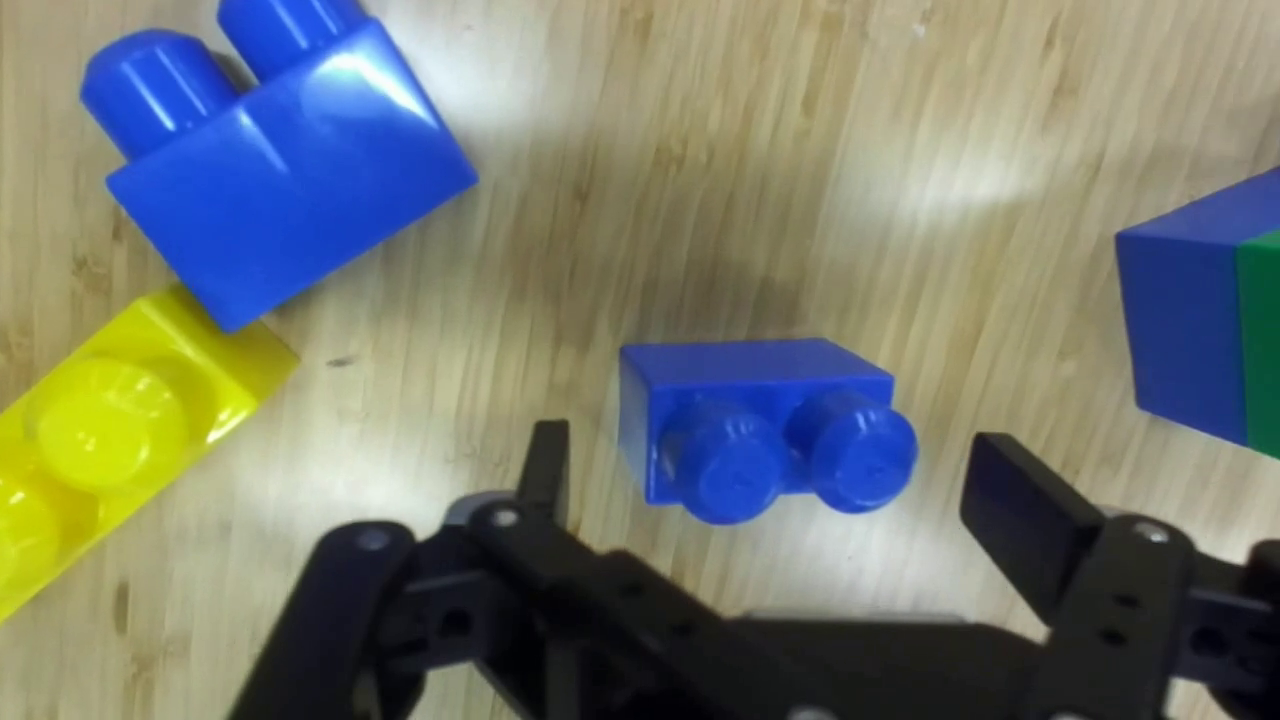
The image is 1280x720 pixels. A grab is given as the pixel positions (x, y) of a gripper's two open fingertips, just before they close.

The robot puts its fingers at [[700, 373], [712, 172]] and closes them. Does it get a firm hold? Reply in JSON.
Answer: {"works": false, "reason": "finger_hits_object"}

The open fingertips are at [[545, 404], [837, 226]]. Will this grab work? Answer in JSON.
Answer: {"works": false, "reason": "slips"}

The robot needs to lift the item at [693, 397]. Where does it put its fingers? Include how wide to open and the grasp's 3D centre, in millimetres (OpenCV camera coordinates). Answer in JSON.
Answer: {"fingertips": [[716, 299], [771, 533]], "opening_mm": 68, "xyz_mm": [27, 15, 190]}

